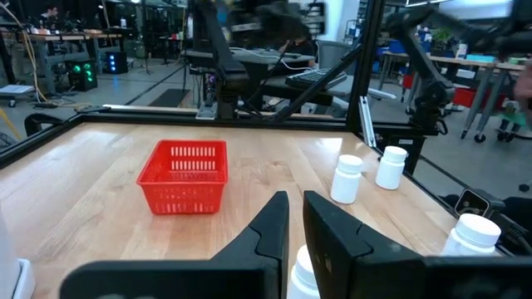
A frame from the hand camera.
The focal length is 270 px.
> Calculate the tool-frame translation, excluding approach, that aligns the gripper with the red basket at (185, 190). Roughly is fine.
12 centimetres left; 11 centimetres down
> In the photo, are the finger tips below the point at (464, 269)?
no
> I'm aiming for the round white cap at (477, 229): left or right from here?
right
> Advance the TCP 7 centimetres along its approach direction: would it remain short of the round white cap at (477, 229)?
yes
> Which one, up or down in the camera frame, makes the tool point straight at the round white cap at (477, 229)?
down
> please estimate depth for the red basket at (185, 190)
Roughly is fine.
35 centimetres
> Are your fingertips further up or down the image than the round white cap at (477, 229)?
up
